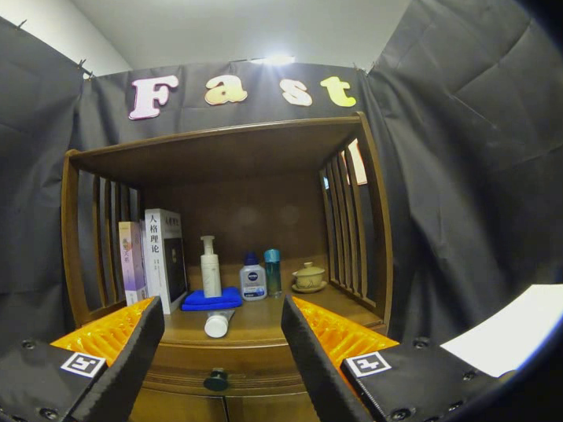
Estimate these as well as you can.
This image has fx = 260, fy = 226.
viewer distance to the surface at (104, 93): 113.1 centimeters
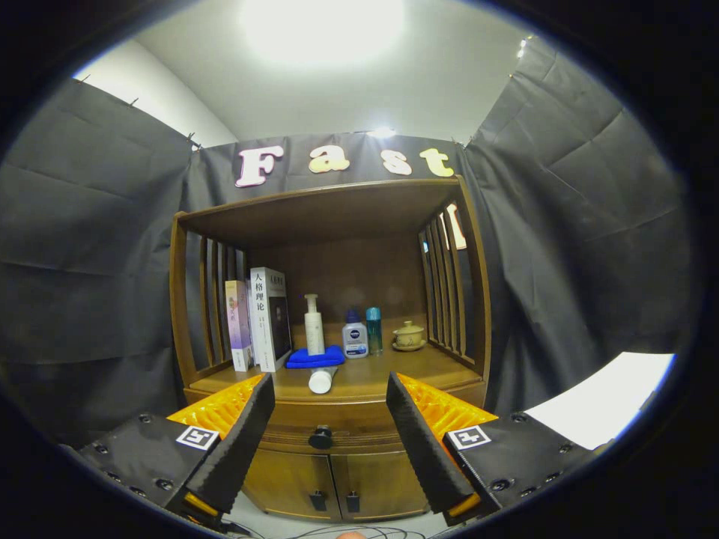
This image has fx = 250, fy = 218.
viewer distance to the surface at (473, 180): 149.9 centimeters
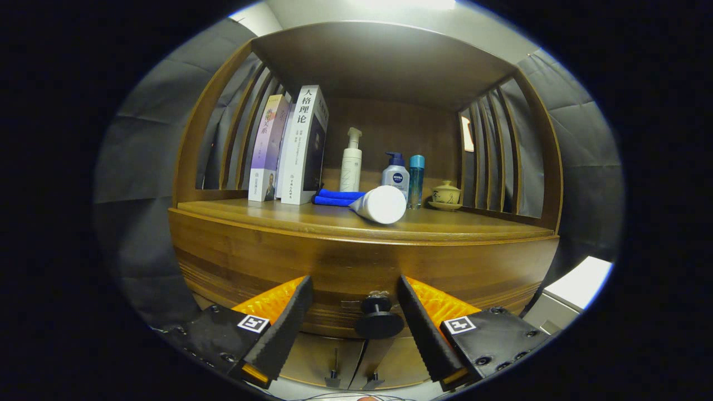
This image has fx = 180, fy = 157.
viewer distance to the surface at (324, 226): 14.6 centimeters
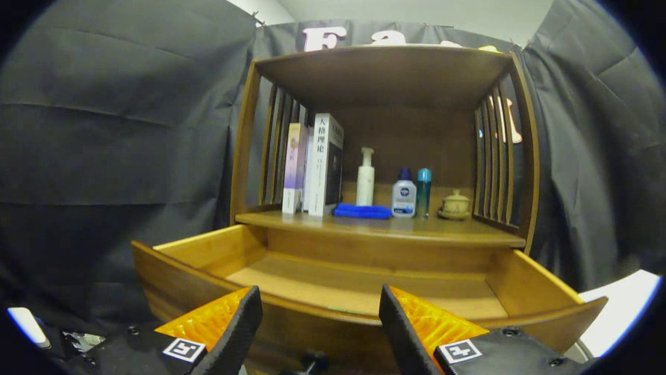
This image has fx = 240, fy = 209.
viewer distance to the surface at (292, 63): 46.1 centimeters
